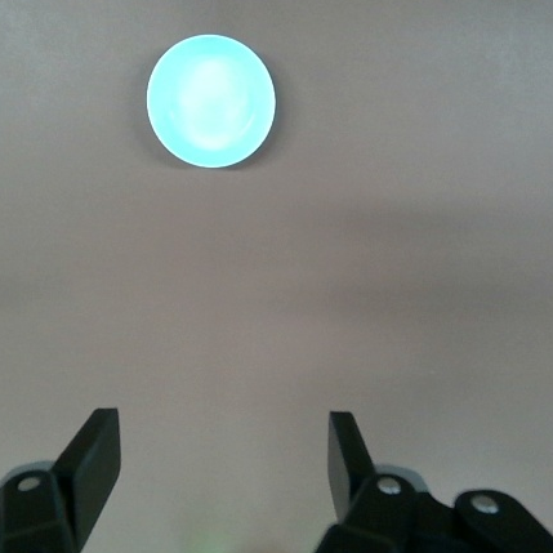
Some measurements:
What translation, sideways and vertical only, points the jaws at the light blue bowl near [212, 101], in inches?
1.3 inches to the left, 6.8 inches up
Does the TCP fall short of the light blue bowl after 8 inches along its heading? True or false?
True
